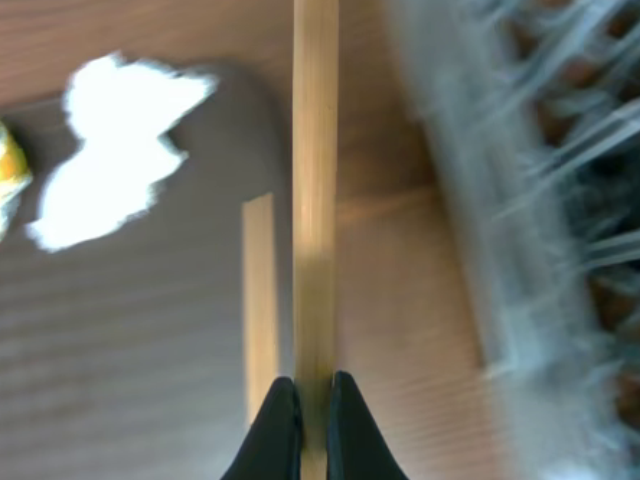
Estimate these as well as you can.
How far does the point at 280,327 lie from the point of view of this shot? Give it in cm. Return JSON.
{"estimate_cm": 27.7}
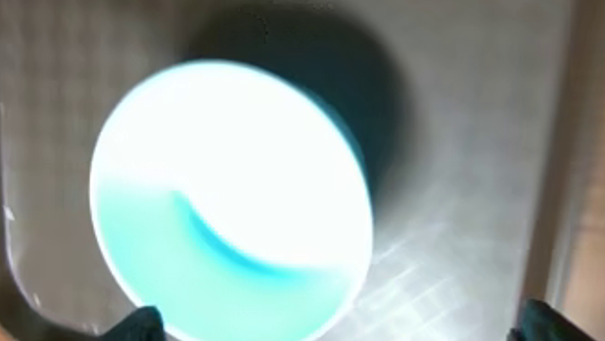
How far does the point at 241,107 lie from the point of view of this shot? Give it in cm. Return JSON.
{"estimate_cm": 27.0}
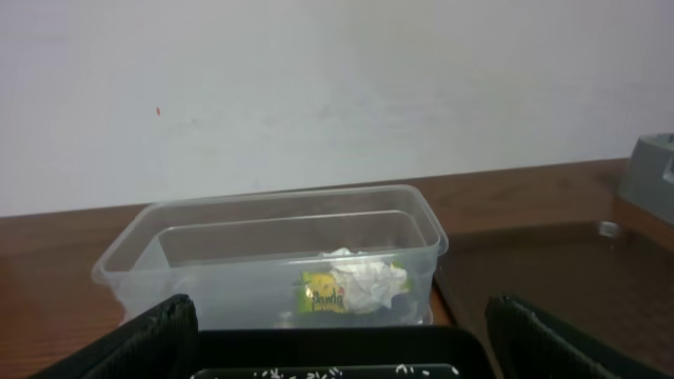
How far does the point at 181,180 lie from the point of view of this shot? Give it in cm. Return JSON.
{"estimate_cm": 61.5}
